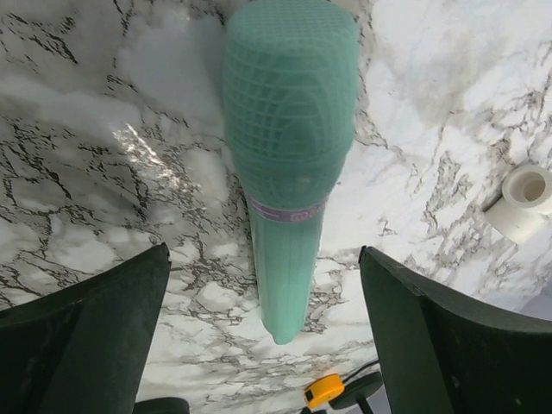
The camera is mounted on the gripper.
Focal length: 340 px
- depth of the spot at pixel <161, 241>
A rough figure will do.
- 17 centimeters
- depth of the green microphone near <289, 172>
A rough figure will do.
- 11 centimeters
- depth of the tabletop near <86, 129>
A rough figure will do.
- 12 centimeters
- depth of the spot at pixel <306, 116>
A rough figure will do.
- 9 centimeters
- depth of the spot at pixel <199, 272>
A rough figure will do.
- 20 centimeters
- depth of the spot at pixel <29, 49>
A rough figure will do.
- 9 centimeters
